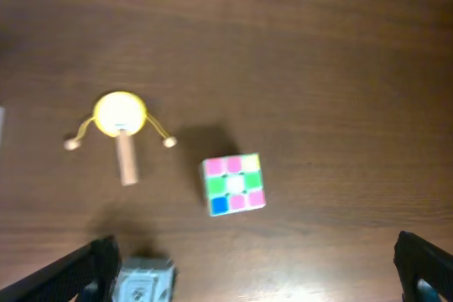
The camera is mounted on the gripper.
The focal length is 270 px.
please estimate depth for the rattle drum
~29.7 cm.
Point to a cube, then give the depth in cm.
233,184, 27.8 cm
